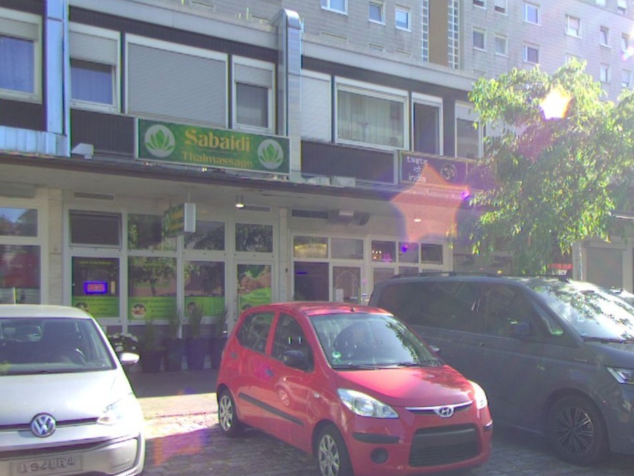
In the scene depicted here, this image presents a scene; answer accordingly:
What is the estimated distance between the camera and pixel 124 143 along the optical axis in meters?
13.4

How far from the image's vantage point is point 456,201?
48.5ft

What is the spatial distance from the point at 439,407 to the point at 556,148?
5736mm

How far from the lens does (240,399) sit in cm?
714

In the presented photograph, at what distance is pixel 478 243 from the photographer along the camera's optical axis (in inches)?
398

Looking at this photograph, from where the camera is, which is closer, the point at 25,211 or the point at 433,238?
the point at 25,211

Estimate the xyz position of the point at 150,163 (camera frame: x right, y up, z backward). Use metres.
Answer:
(-2.78, 1.19, -11.47)

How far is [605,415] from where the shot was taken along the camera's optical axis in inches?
242

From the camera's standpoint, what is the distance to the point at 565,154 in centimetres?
1119

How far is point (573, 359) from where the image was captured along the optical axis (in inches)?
259

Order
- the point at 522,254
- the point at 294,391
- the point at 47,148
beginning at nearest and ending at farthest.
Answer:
the point at 294,391, the point at 522,254, the point at 47,148

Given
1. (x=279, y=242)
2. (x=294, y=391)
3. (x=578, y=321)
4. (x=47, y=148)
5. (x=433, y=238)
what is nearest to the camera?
(x=294, y=391)

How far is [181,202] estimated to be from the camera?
12.2 meters

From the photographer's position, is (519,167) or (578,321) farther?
(519,167)

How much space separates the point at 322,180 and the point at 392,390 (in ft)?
26.1

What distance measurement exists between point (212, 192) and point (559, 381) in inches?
351

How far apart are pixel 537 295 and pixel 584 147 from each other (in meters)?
3.41

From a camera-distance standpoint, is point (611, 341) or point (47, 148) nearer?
point (611, 341)

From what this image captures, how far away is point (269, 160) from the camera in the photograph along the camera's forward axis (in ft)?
41.8

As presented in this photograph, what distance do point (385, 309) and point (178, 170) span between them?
19.5 ft

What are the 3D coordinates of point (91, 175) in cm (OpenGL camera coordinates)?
(-391, 103, -1186)

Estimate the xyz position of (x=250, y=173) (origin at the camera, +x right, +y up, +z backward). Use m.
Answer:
(-1.42, 1.31, -14.70)

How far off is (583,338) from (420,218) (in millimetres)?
10398
